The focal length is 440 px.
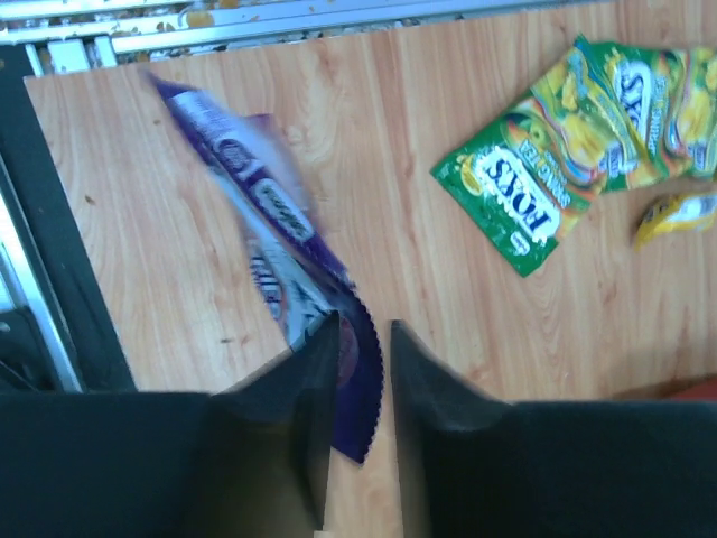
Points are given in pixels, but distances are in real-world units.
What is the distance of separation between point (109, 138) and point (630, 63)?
44.6 cm

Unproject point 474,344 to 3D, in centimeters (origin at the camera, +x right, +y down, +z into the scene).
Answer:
(10.6, 7.0, 42.6)

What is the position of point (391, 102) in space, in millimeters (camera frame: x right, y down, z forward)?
(22, -141, 360)

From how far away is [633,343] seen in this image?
0.49 metres

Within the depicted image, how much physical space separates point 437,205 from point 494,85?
11.7 cm

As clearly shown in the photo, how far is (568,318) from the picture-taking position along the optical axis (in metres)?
0.46

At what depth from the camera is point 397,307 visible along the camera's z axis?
39.4 cm

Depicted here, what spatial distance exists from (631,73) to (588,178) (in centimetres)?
11.3

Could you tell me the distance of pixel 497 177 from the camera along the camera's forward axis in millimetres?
381

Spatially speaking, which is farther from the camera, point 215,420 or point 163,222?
point 163,222

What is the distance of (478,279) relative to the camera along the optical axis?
41.5 centimetres

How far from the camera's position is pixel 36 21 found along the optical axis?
291mm

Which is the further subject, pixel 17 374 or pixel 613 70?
pixel 613 70

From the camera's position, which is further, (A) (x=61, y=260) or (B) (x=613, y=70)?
(B) (x=613, y=70)

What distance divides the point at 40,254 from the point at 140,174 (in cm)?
9.1

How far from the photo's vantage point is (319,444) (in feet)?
0.28

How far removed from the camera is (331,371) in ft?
0.35
